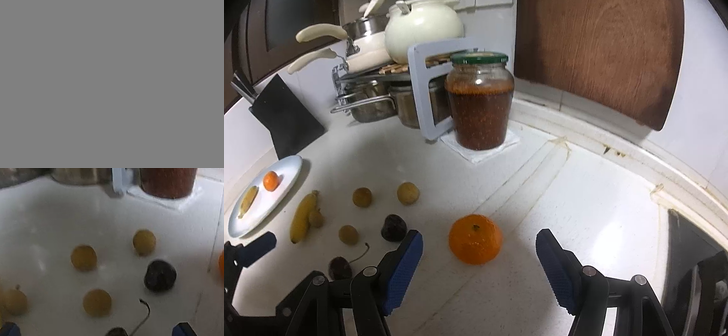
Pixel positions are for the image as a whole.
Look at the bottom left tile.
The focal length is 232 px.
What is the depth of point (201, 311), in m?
0.189
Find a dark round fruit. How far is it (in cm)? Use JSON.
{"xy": [159, 275], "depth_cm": 19.9}
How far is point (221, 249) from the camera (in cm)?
24.7
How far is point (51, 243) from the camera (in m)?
0.277
